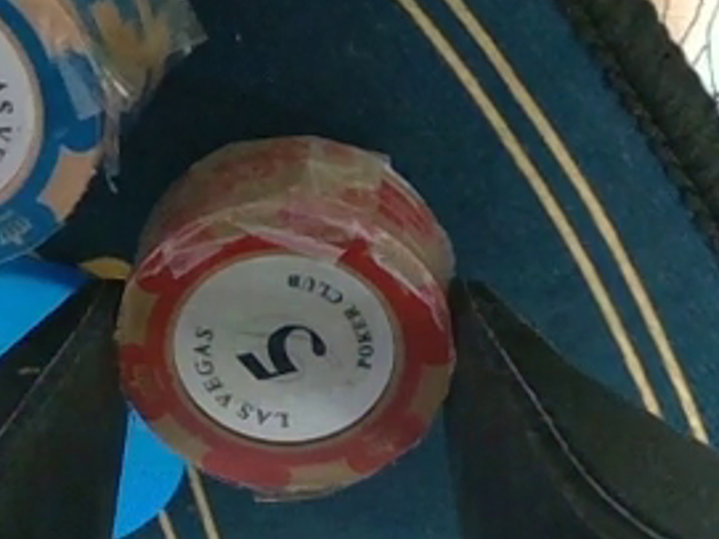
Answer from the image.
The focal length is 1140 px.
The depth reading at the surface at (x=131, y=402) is 14.0 centimetres.
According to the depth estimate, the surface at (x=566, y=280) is 15.8 centimetres from the camera.
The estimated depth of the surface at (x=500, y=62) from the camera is 14.4 centimetres.
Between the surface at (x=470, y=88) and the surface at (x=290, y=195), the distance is 3.1 centimetres.
